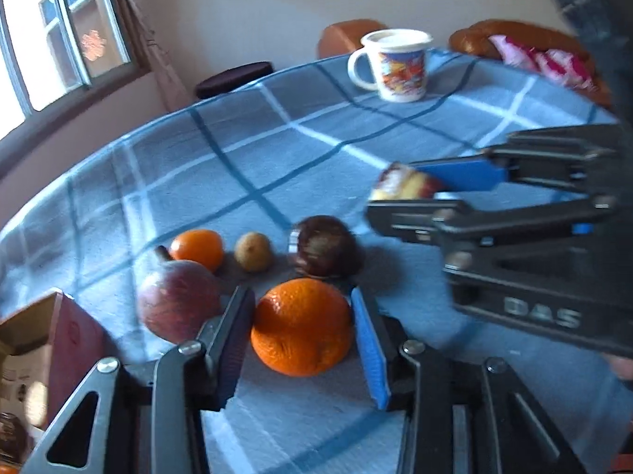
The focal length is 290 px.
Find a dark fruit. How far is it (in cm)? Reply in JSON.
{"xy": [324, 247], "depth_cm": 16.2}
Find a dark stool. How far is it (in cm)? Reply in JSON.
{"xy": [233, 78], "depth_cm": 175.7}
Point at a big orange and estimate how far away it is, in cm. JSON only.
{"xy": [302, 327], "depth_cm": 10.2}
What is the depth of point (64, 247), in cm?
25.6
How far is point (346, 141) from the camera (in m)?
0.298
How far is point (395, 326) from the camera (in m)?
0.089
